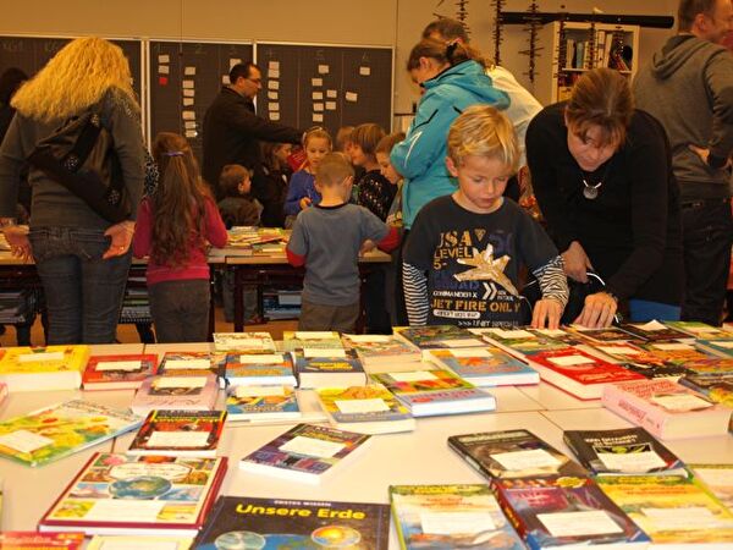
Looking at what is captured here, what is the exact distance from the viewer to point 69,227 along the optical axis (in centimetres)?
265

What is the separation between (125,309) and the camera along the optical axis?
13.5 feet

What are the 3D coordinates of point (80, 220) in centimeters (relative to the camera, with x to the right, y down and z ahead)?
(-98, -19, 266)

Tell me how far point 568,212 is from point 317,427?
1.40 metres

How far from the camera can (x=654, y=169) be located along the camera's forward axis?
213 centimetres

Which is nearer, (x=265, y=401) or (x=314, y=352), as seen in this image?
(x=265, y=401)

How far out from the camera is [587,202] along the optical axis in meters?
2.34

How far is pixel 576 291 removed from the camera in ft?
7.92

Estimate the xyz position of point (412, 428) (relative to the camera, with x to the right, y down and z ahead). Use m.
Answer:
(0.08, 0.27, 1.35)

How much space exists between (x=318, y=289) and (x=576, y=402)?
2164 mm

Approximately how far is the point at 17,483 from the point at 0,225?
213cm

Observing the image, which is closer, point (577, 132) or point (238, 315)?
point (577, 132)

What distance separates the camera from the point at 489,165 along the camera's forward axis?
218cm

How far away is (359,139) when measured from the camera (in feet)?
15.4

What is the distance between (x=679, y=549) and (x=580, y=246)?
157cm

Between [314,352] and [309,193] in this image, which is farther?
[309,193]

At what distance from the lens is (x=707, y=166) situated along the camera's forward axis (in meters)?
2.82

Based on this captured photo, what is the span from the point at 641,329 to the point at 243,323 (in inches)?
105

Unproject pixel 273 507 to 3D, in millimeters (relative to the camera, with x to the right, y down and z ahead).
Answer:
(-123, 306, 1021)

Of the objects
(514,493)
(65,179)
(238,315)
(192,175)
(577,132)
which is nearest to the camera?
(514,493)

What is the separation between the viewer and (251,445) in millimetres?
1278

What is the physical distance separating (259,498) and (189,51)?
6.92 m

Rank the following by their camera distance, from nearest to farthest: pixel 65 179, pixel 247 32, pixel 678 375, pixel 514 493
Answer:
pixel 514 493
pixel 678 375
pixel 65 179
pixel 247 32
